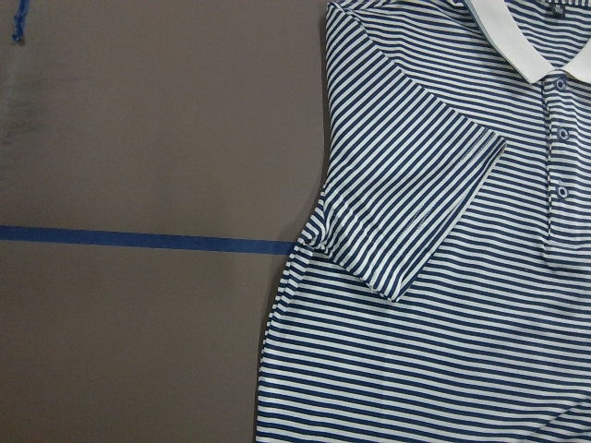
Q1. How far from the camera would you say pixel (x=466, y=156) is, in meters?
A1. about 0.344 m

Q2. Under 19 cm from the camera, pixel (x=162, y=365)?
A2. nope

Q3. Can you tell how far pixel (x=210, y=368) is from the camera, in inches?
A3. about 11.5 in

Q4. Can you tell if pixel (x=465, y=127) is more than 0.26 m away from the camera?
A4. yep

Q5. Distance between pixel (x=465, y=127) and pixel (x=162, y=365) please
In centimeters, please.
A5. about 29.5 cm

